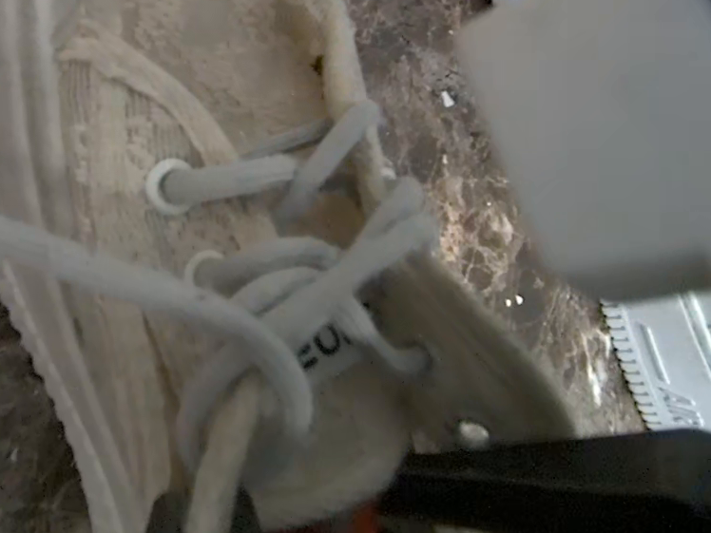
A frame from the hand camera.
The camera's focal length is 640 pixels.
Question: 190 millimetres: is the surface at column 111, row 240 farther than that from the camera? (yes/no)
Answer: no

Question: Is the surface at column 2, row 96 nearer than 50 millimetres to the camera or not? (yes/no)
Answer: no

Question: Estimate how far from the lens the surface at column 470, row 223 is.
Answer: 266 millimetres

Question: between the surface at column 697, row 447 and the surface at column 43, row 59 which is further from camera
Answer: the surface at column 697, row 447

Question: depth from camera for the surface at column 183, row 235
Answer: 106 millimetres

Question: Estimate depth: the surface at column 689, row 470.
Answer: 113 millimetres

